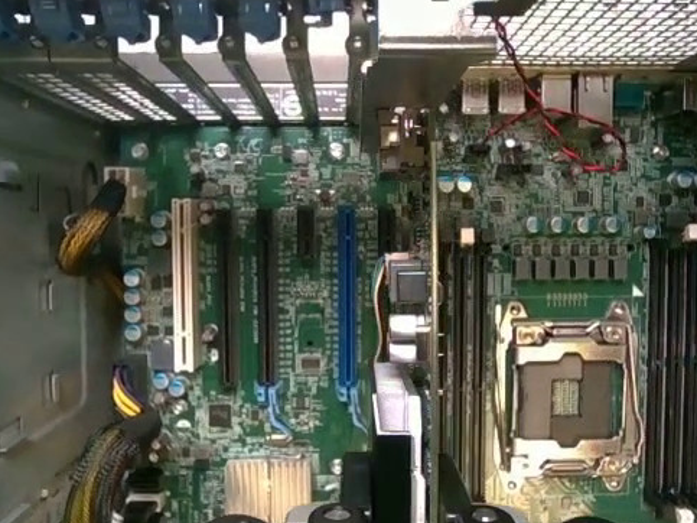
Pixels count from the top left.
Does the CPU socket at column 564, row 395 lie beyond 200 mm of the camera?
yes
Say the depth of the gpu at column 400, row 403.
135 mm
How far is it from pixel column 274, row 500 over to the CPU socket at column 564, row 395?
162 mm
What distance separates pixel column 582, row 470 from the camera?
298 mm
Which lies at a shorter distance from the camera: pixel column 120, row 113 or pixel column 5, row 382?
pixel column 5, row 382
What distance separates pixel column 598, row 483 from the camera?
302 mm
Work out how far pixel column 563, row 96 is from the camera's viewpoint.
264 mm
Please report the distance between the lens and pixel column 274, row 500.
296 mm
